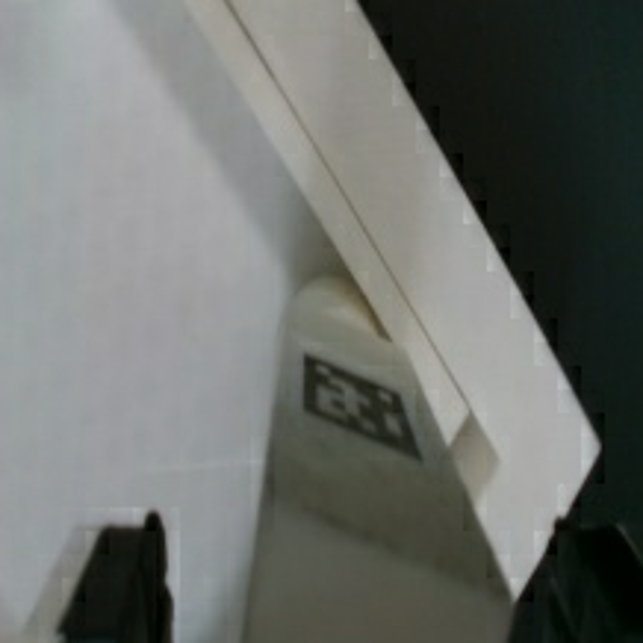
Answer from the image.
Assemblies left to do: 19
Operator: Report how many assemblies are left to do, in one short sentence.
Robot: There are 19 assemblies left to do.
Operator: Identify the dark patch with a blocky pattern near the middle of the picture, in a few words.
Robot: A printed fiducial marker
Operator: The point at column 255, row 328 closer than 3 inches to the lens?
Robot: No
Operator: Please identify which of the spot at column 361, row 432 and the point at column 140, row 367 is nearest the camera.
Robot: The spot at column 361, row 432
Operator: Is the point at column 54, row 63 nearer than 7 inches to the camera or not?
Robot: Yes
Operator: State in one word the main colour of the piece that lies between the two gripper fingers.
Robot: White
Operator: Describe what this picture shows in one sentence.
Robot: A blurry close-up shows a white piece with a rounded end and a printed marker, lying against a long white edge on a pale surface, with dark gripper fingers at the bottom.
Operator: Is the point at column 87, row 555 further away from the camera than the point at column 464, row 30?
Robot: No
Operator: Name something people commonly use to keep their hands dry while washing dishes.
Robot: Rubber gloves
